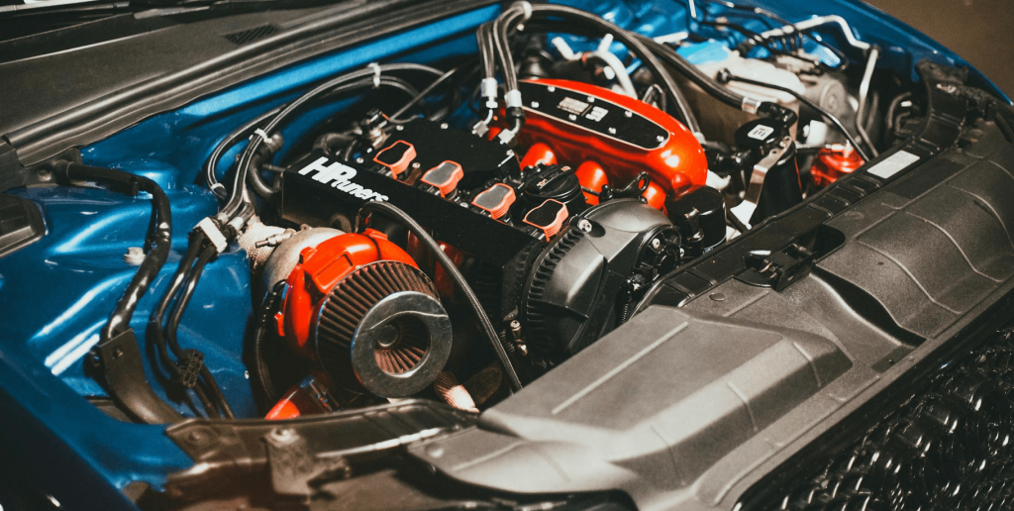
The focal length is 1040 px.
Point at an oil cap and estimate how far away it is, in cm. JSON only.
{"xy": [554, 187], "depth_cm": 142.0}
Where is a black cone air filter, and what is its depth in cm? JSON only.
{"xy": [383, 331], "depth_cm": 124.5}
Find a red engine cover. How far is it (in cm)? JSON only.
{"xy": [610, 137], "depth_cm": 154.2}
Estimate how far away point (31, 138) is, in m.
1.417
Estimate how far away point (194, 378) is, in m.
1.229
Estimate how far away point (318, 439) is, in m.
1.032
